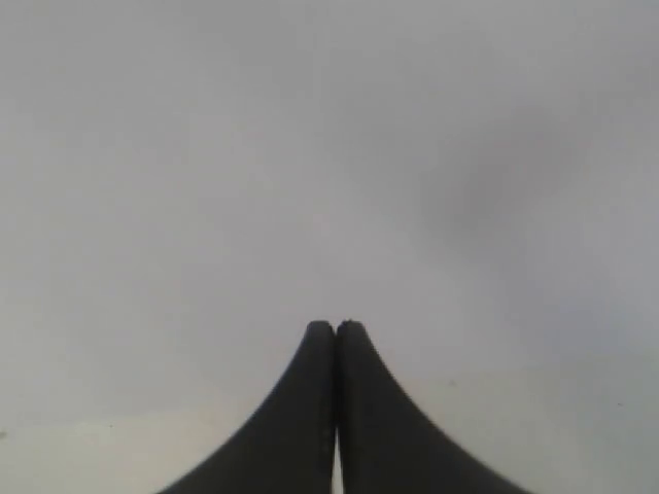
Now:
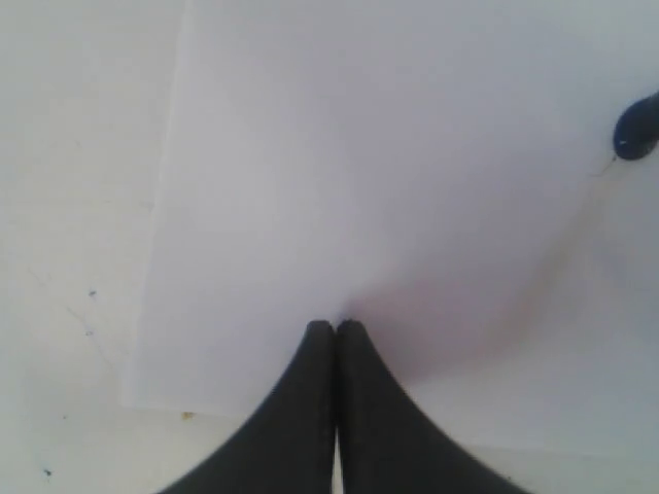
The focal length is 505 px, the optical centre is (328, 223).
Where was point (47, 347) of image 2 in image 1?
out of view
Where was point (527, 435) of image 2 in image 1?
hidden
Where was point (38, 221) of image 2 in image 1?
out of view
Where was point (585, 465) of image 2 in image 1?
hidden
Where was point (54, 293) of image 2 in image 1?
out of view
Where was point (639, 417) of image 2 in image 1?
[402, 345]
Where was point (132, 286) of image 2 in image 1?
out of view
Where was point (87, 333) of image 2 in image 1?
out of view
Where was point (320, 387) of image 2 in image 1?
on the gripper
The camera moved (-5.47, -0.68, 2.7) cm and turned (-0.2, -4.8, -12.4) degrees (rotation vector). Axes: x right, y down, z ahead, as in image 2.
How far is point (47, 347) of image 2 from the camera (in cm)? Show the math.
Same point in image 1: out of view, so can't triangulate
Depth by eye ≈ 12.1 cm
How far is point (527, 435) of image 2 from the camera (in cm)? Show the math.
Same point in image 1: hidden, so can't triangulate
Depth by eye ≈ 13.3 cm
